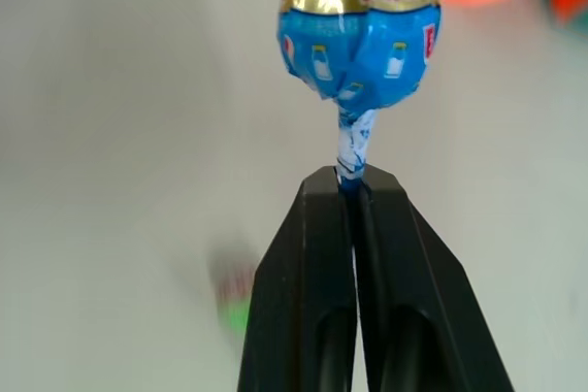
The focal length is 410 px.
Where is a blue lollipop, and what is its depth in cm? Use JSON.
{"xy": [358, 36], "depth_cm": 6.7}
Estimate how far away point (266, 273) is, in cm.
6.5
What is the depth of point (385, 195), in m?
0.08
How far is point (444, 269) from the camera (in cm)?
6.5
